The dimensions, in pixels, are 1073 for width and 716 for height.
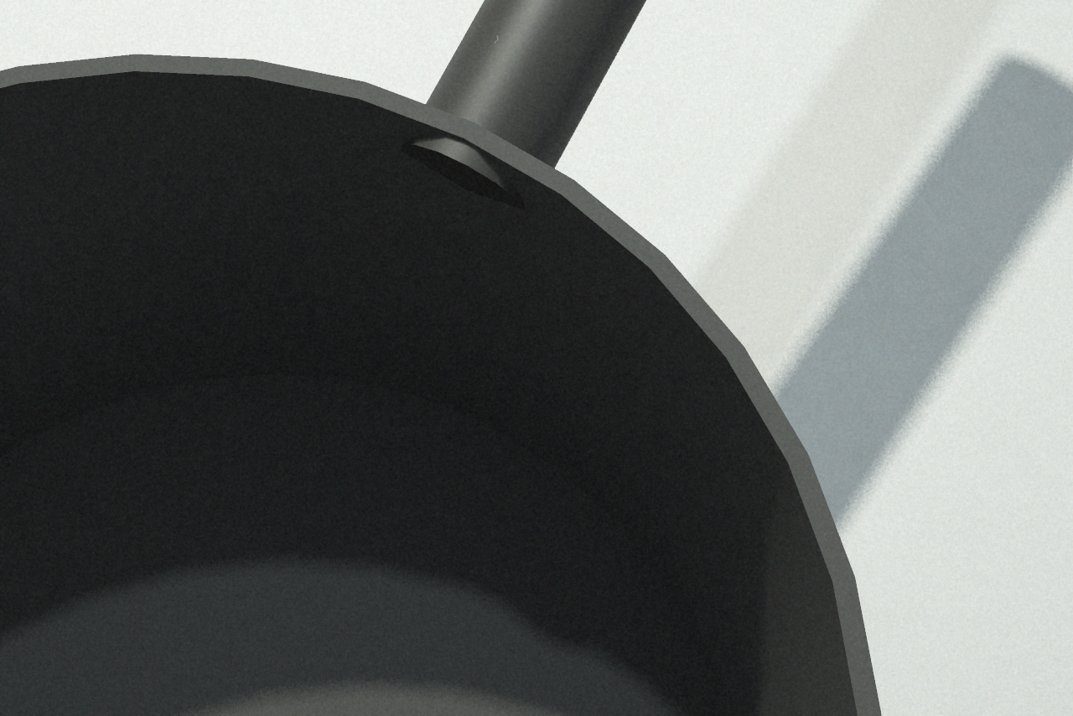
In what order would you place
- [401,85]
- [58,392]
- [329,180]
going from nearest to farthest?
1. [329,180]
2. [58,392]
3. [401,85]

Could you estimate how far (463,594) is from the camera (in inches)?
12.79

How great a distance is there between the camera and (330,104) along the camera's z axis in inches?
9.59

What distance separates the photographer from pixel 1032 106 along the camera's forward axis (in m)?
0.37

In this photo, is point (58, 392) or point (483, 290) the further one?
point (58, 392)

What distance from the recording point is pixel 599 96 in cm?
37.3

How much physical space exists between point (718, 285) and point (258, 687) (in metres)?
0.13

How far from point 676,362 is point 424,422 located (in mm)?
107

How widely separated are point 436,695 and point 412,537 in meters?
0.03

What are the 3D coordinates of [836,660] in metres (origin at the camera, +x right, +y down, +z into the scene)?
(0.039, 0.039, 0.213)

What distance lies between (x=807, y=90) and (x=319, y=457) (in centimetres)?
13.8

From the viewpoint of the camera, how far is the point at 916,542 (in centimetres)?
33.1

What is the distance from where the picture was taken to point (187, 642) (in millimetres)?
322

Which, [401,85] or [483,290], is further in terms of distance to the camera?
[401,85]

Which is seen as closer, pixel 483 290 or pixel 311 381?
pixel 483 290

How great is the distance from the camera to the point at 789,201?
36.2 cm

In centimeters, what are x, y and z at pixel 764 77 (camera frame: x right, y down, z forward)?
(5.2, -6.4, 37.5)

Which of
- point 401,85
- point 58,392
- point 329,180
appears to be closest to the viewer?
point 329,180

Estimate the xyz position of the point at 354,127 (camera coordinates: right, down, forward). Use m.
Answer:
(-0.028, -0.035, 0.248)

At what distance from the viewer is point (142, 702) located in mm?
318

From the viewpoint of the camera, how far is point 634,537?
1.064 feet

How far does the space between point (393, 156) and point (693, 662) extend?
0.407 feet

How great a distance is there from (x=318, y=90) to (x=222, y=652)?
0.13 metres
